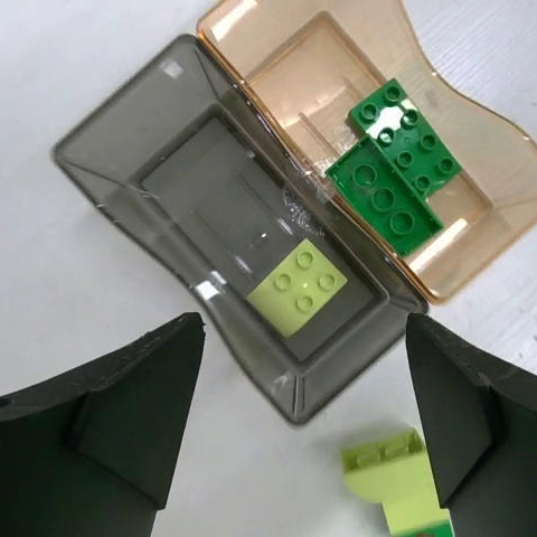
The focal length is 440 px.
If the grey container at (177, 159) were slid sideways to the nearer side edge of the photo, which edge would it reach, right or left? Left.
Looking from the bottom of the picture upward, is the pale yellow-green plastic brick at (307, 280) seen later than the bright dark green plastic brick at (364, 173)? No.
Sweeping sideways from the photo's centre, which direction gets you to the edge without ever passing the grey container at (177, 159), left or right? Right.
Printing this photo line by line beginning at the top, would the pale yellow-green plastic brick at (307, 280) start printing later than the bright dark green plastic brick at (364, 173)? Yes.
